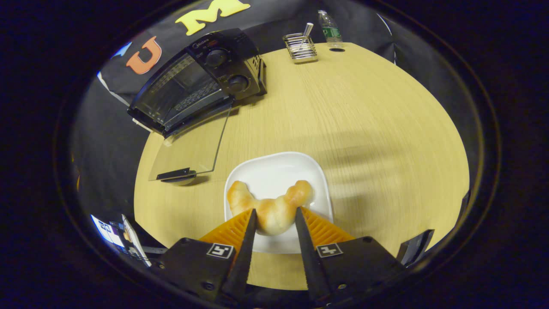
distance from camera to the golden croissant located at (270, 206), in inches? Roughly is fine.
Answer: About 5 in
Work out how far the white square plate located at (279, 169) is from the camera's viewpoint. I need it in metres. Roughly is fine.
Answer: About 0.18 m
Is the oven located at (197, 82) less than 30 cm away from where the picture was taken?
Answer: No
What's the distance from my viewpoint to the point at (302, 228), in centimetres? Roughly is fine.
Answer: About 10 cm
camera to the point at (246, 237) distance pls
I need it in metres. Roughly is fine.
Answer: About 0.09 m
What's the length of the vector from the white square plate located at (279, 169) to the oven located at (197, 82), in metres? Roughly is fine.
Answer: About 0.54 m
